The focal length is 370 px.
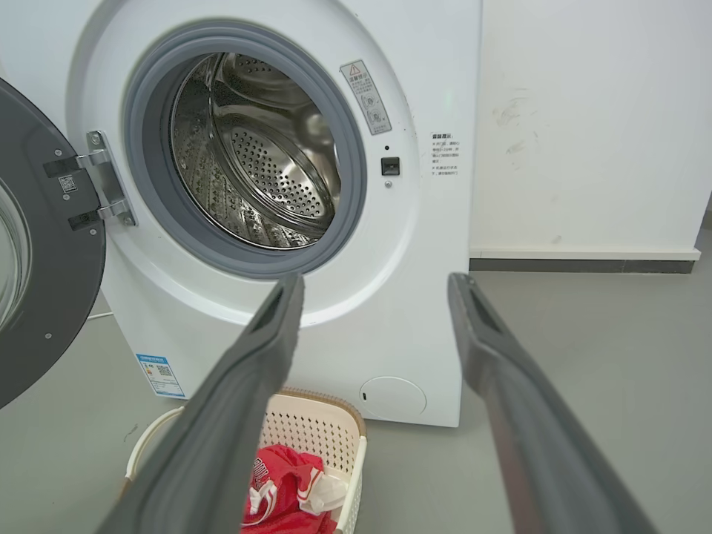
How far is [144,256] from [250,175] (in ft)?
1.21

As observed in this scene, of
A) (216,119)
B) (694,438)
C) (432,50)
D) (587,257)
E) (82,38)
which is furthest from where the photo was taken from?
(587,257)

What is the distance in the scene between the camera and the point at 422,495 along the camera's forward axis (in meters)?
0.57

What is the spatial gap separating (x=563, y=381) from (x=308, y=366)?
522mm

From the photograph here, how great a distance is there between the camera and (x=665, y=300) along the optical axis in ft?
2.98

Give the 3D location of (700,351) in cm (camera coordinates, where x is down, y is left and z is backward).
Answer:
(18.5, -74.8, -74.7)

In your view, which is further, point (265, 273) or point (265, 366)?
point (265, 273)

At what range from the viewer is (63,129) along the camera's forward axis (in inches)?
19.66

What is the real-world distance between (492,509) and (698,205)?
0.95 metres

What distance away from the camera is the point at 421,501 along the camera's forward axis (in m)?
0.56

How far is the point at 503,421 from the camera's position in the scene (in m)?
0.07

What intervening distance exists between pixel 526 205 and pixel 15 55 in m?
1.07

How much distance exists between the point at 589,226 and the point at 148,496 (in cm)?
116.8

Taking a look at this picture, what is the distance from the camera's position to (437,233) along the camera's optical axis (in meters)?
0.46

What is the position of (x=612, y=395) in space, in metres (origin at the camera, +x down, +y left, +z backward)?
(0.251, -0.499, -0.688)

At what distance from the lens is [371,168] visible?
0.46 metres

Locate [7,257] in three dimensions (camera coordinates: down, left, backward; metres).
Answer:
(-0.011, 0.423, -0.444)

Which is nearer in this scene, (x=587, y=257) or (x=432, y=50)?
(x=432, y=50)

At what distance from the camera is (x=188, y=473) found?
59mm

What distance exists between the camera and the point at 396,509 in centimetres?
55.9

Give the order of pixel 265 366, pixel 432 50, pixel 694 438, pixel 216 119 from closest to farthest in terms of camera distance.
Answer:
pixel 265 366, pixel 432 50, pixel 694 438, pixel 216 119

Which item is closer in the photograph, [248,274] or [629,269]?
[248,274]

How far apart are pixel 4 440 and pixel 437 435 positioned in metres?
0.89
